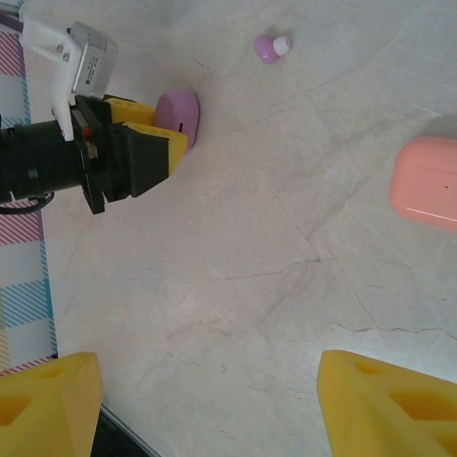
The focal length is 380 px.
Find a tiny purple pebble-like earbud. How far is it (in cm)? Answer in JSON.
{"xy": [270, 48], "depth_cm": 25.9}
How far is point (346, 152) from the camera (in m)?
0.239
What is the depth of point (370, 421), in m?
0.065
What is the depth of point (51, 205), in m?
0.685
